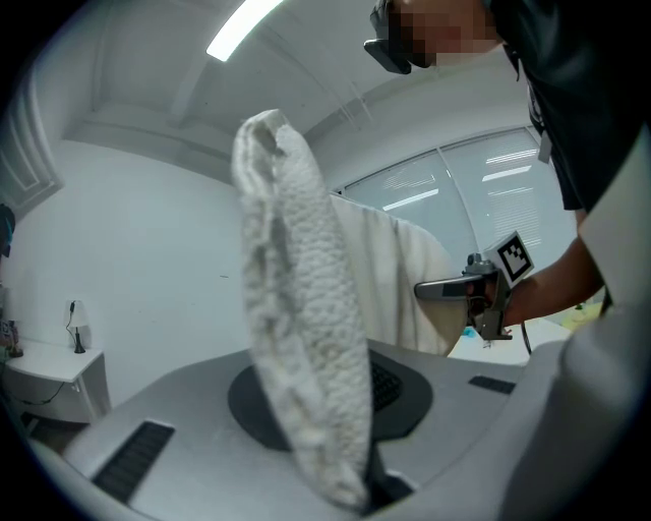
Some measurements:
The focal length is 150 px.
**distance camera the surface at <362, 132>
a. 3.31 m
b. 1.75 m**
b

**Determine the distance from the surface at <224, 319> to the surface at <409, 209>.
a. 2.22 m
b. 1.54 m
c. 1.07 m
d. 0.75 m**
a

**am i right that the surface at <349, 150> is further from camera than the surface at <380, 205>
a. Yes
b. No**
a

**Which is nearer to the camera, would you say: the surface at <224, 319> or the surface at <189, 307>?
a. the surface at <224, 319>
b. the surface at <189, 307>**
b

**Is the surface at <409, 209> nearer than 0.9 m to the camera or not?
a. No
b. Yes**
a

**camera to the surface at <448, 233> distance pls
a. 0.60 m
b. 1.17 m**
b

